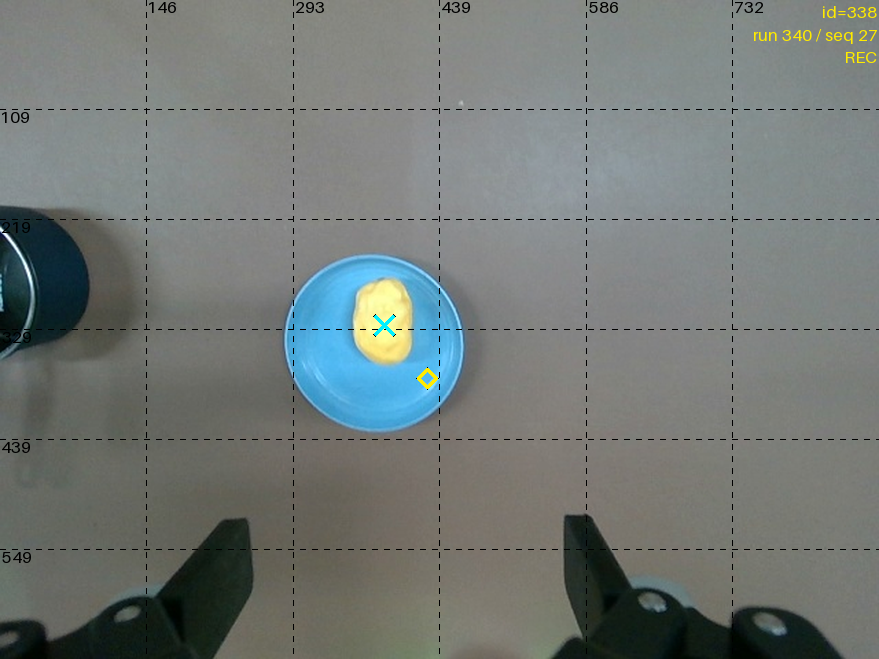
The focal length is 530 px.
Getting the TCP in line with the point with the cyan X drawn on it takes 4.6 centimeters left and 2.3 centimeters up.
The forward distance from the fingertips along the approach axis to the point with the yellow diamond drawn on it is 43.2 centimeters.
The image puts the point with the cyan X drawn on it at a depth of 54.3 centimeters.
